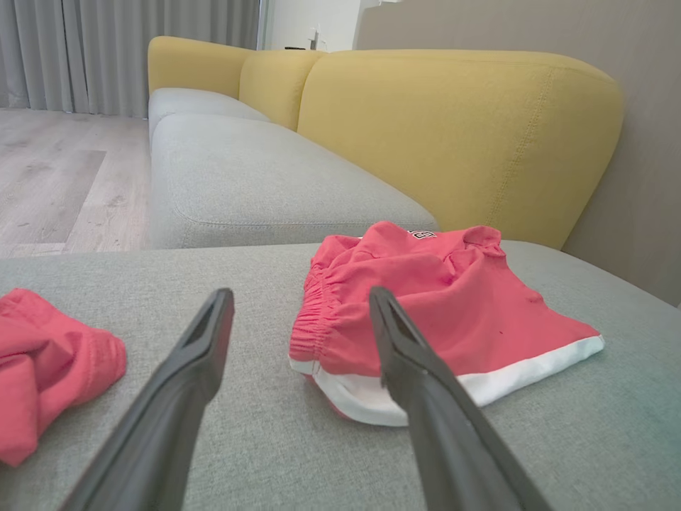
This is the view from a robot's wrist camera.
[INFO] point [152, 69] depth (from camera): 228.6 centimetres
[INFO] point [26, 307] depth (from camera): 20.3 centimetres
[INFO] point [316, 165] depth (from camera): 82.5 centimetres
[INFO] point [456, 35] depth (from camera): 120.4 centimetres
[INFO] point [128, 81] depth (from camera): 283.6 centimetres
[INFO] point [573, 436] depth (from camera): 22.6 centimetres
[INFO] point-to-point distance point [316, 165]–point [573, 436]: 71.2 centimetres
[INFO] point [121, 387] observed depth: 17.8 centimetres
